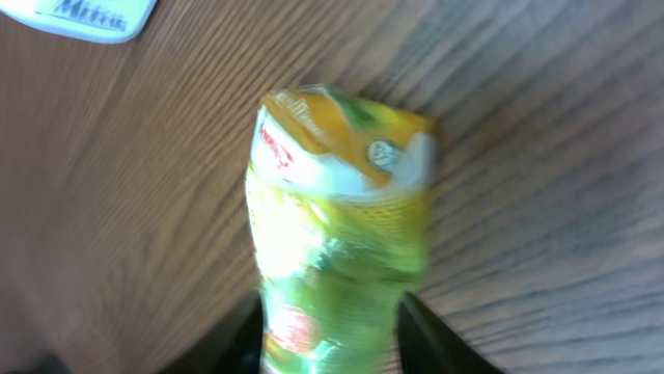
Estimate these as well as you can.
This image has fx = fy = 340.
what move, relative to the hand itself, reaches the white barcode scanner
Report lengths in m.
I'd say 0.123 metres left, 0.077 metres up and 0.126 metres forward.
